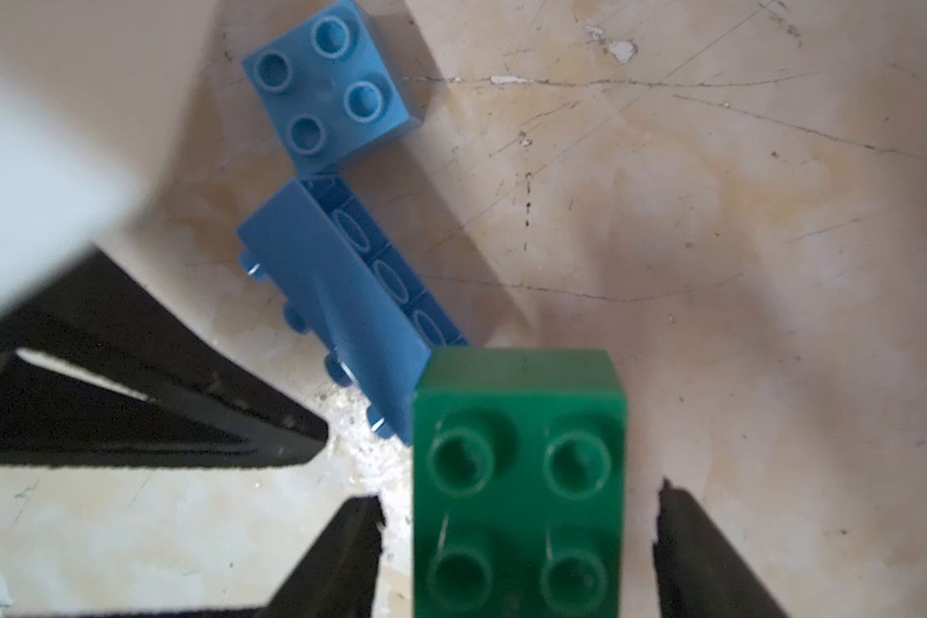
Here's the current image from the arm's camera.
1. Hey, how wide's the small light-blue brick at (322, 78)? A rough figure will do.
About 3 cm
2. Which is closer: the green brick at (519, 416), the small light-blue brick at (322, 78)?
The green brick
